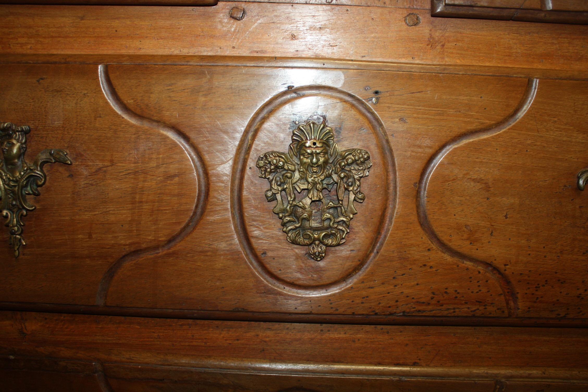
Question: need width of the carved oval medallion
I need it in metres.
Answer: It's about 0.14 meters across.

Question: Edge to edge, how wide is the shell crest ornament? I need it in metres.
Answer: I'd say 0.08 meters.

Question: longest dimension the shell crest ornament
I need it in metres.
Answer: About 0.12 meters.

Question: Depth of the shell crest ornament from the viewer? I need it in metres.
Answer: Approximately 0.39 meters.

